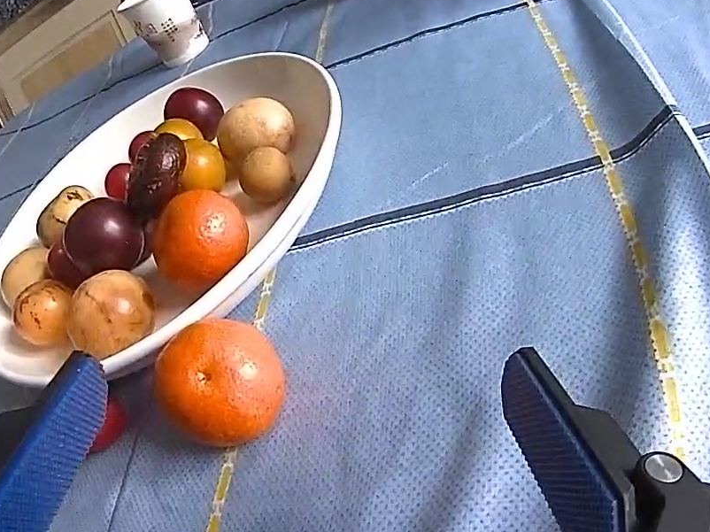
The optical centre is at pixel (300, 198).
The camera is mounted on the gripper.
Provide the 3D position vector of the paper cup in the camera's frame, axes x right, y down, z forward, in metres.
(-0.142, -0.187, 0.503)
